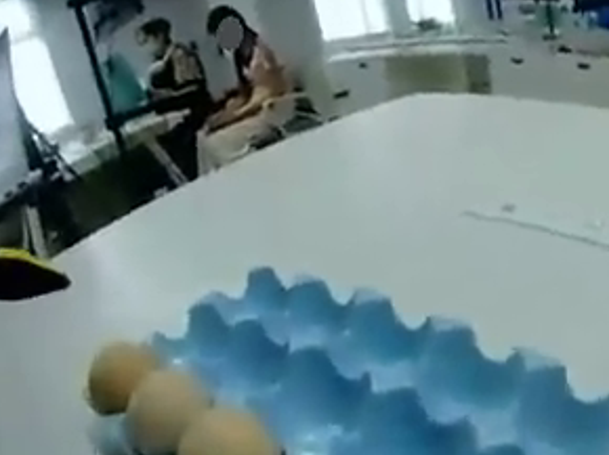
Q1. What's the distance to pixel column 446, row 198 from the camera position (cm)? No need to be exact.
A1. About 42 cm.

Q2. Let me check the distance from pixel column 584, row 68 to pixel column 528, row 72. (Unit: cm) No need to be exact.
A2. About 34 cm.

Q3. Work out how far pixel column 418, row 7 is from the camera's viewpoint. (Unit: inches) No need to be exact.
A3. About 224 in.

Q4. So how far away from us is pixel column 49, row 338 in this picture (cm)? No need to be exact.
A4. About 34 cm.

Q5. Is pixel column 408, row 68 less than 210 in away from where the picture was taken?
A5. Yep.

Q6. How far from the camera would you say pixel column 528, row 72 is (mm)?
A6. About 2168 mm.

